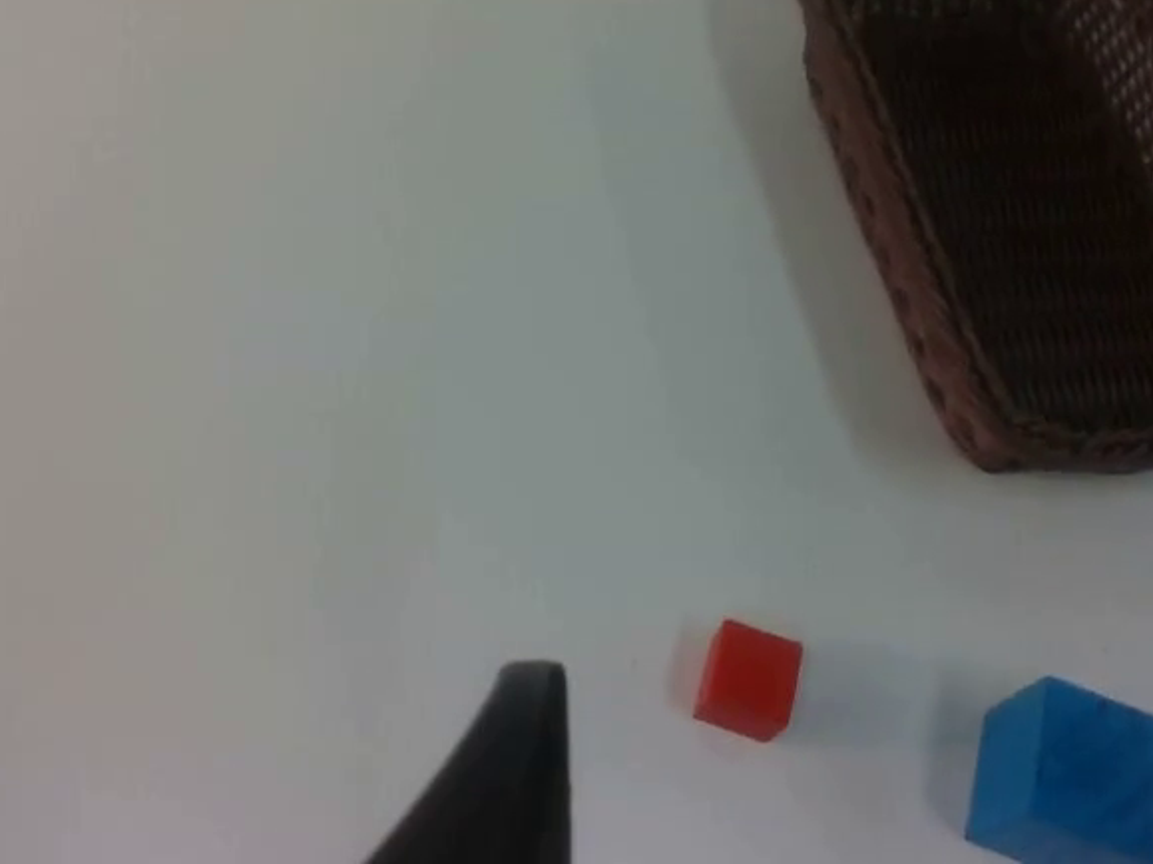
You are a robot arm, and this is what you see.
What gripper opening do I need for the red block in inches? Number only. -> 1.3
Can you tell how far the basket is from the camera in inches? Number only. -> 22.7
